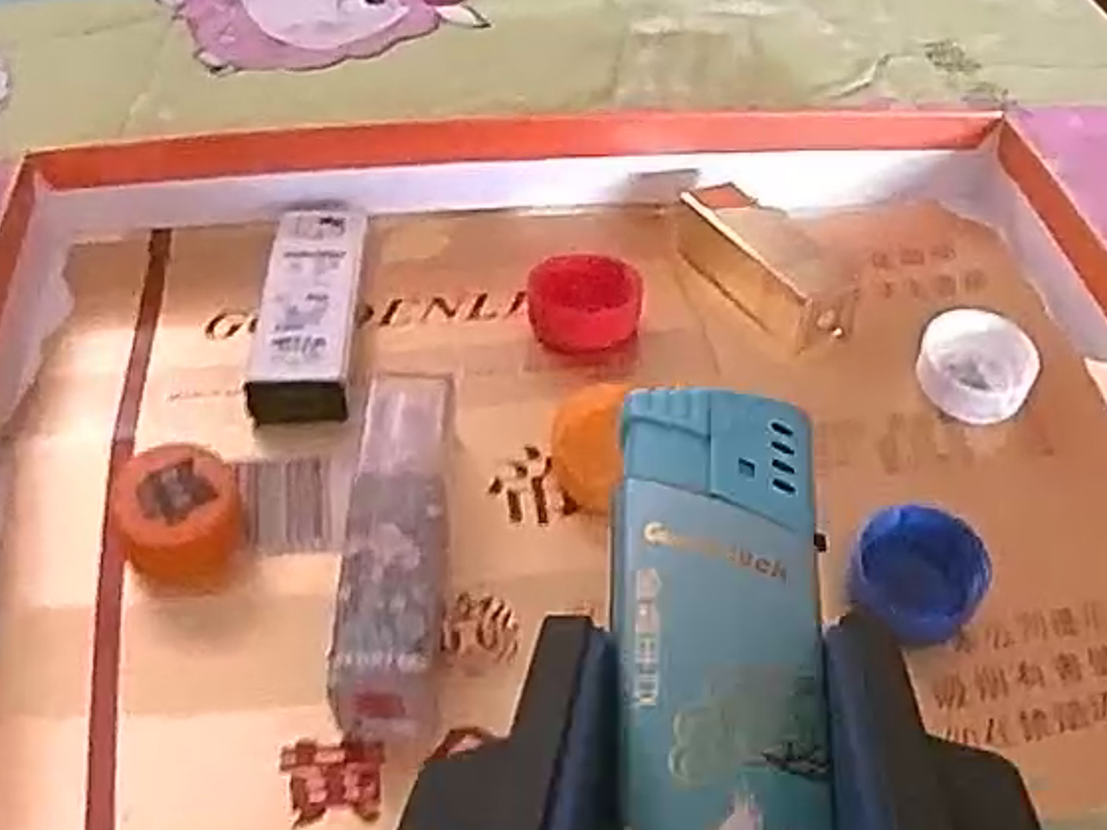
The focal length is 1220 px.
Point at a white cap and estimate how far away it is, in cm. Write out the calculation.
Pixel: (983, 369)
Opposite edges: (921, 336), (1028, 395)
Apparent span = √((1028 - 921)² + (395 - 336)²) = 122 px
Real span ≈ 3.1 cm
Depth = focal length · real span / apparent span = 1220 · 3.1 / 122 = 31.0 cm
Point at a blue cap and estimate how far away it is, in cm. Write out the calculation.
Pixel: (915, 565)
Opposite edges: (864, 526), (973, 613)
Apparent span = √((973 - 864)² + (613 - 526)²) = 139 px
Real span ≈ 3.1 cm
Depth = focal length · real span / apparent span = 1220 · 3.1 / 139 = 27.2 cm
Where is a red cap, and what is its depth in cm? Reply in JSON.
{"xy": [587, 306], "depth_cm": 32.0}
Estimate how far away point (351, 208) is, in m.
0.34
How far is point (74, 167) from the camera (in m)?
0.31
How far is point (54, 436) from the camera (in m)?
0.26
